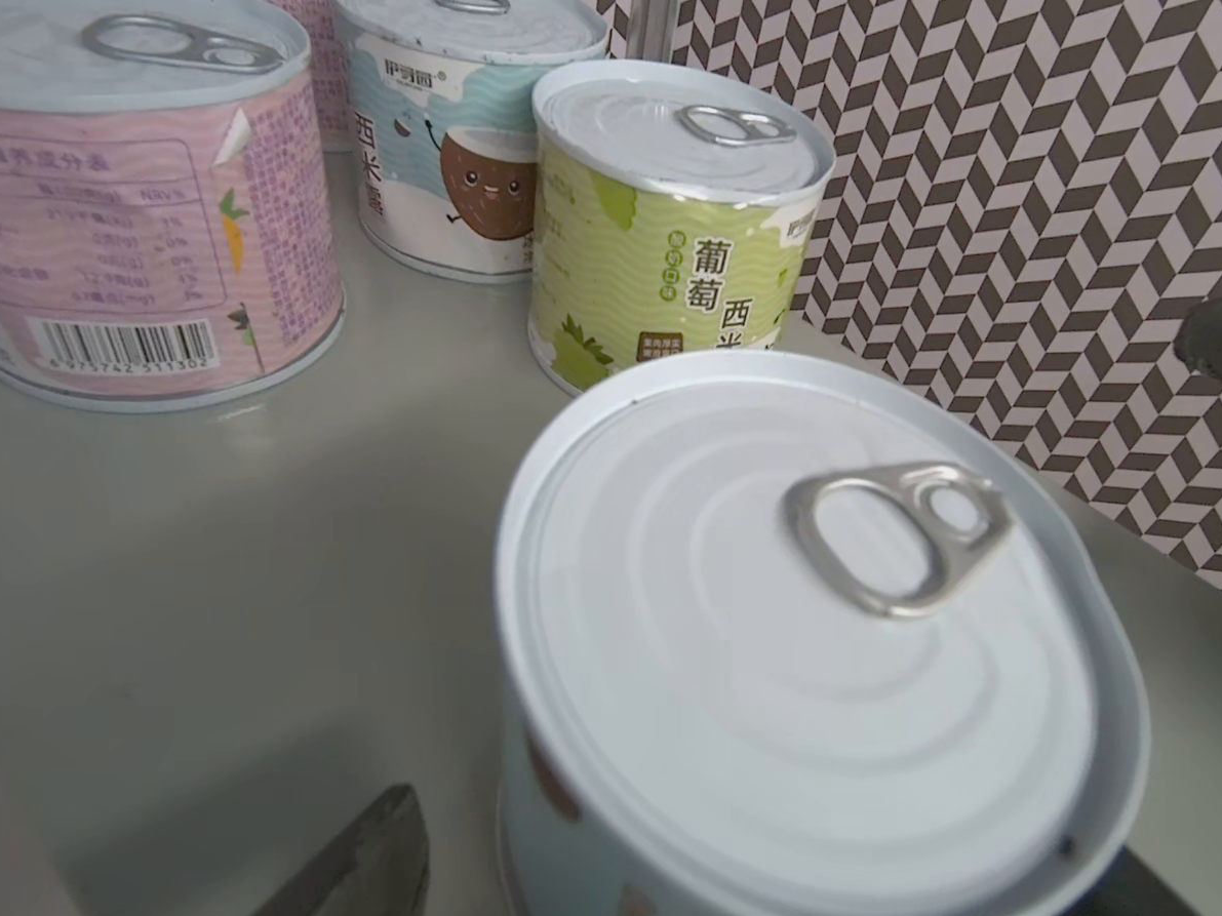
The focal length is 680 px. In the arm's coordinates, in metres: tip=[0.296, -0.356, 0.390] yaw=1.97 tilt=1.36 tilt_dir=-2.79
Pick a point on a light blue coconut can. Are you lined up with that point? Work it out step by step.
Light blue coconut can: pixel (829, 695)
Where the gripper would land, going straight down: (705, 823)
Error right in the image ≈ 0.005 m
Error up in the image ≈ -0.003 m
Image right, in the arm's axes = (cos(yaw), sin(yaw)) = (cos(1.97), sin(1.97)) = (-0.389, 0.921)
Image up, in the arm's axes = (-sin(yaw), cos(yaw)) = (-0.921, -0.389)
Move = error right × image right + error up × image up = 0.005 × (-0.389, 0.921) + (-0.003) × (-0.921, -0.389) = (0.001, 0.006) m
Goal = tip + move = (0.296, -0.356) + (0.001, 0.006) = (0.297, -0.350) m
Length of the move = √(0.001² + 0.006²) = 0.006 m
Lined up (within 0.02 m)? 0.006 < 0.02, so yes
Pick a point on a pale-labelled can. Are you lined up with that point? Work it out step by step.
Pale-labelled can: pixel (452, 33)
Where the gripper would land, going straight down: (705, 823)
Error right in the image ≈ -0.077 m
Error up in the image ≈ 0.166 m
Image right, in the arm's axes = (cos(yaw), sin(yaw)) = (cos(1.97), sin(1.97)) = (-0.389, 0.921)
Image up, in the arm's axes = (-sin(yaw), cos(yaw)) = (-0.921, -0.389)
Move = error right × image right + error up × image up = -0.077 × (-0.389, 0.921) + 0.166 × (-0.921, -0.389) = (-0.123, -0.135) m
Goal = tip + move = (0.296, -0.356) + (-0.123, -0.135) = (0.173, -0.491) m
Length of the move = √((-0.123)² + (-0.135)²) = 0.183 m
Lined up (within 0.02 m)? 0.183 ≥ 0.02, so no
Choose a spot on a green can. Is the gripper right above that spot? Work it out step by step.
Green can: pixel (684, 170)
Where the gripper would land, going straight down: (705, 823)
Error right in the image ≈ -0.011 m
Error up in the image ≈ 0.115 m
Image right, in the arm's axes = (cos(yaw), sin(yaw)) = (cos(1.97), sin(1.97)) = (-0.389, 0.921)
Image up, in the arm's axes = (-sin(yaw), cos(yaw)) = (-0.921, -0.389)
Move = error right × image right + error up × image up = -0.011 × (-0.389, 0.921) + 0.115 × (-0.921, -0.389) = (-0.102, -0.055) m
Goal = tip + move = (0.296, -0.356) + (-0.102, -0.055) = (0.194, -0.411) m
Length of the move = √((-0.102)² + (-0.055)²) = 0.116 m
Lined up (within 0.02 m)? 0.116 ≥ 0.02, so no
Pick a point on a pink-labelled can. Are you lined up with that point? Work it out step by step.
Pink-labelled can: pixel (76, 106)
Where the gripper would land, going straight down: (705, 823)
Error right in the image ≈ -0.114 m
Error up in the image ≈ 0.080 m
Image right, in the arm's axes = (cos(yaw), sin(yaw)) = (cos(1.97), sin(1.97)) = (-0.389, 0.921)
Image up, in the arm's axes = (-sin(yaw), cos(yaw)) = (-0.921, -0.389)
Move = error right × image right + error up × image up = -0.114 × (-0.389, 0.921) + 0.080 × (-0.921, -0.389) = (-0.029, -0.136) m
Goal = tip + move = (0.296, -0.356) + (-0.029, -0.136) = (0.267, -0.492) m
Length of the move = √((-0.029)² + (-0.136)²) = 0.139 m
Lined up (within 0.02 m)? 0.139 ≥ 0.02, so no
